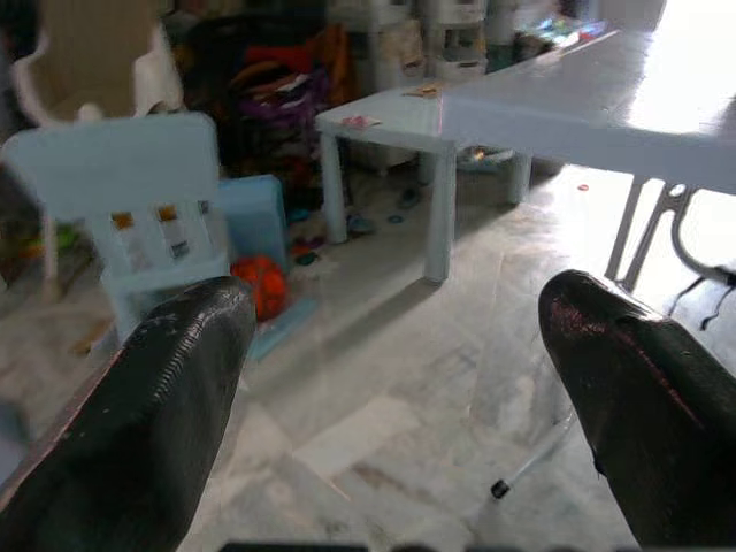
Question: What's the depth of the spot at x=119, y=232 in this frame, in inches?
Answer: 41.2 inches

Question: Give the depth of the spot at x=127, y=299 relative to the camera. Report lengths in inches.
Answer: 43.5 inches

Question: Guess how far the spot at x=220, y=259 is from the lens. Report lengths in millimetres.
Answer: 1136 millimetres

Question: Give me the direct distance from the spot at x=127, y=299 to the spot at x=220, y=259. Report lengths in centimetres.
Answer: 23.4 centimetres

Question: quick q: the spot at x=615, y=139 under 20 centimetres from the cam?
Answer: nope

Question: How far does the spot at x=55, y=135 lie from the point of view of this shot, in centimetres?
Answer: 87.4 centimetres

